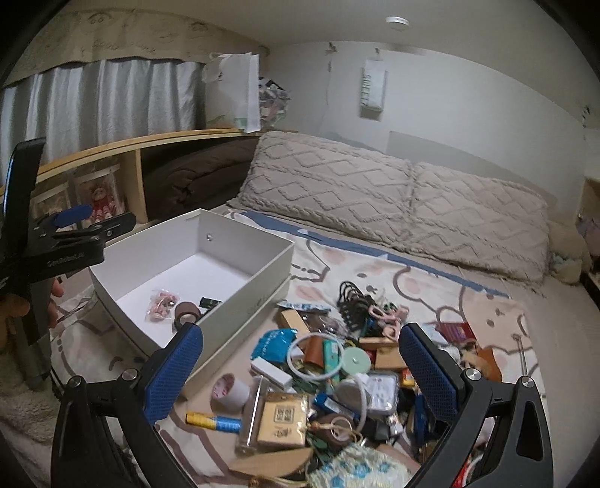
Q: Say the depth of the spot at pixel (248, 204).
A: 87.1 centimeters
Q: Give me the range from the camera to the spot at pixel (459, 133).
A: 89.4 centimeters
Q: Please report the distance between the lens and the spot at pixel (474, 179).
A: 69.0 centimeters
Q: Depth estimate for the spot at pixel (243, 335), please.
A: 34.6 centimeters
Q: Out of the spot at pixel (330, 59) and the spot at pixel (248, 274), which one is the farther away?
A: the spot at pixel (330, 59)
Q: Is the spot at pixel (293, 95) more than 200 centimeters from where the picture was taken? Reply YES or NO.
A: NO
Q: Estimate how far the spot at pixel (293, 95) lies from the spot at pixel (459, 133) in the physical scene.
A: 101.1 centimeters
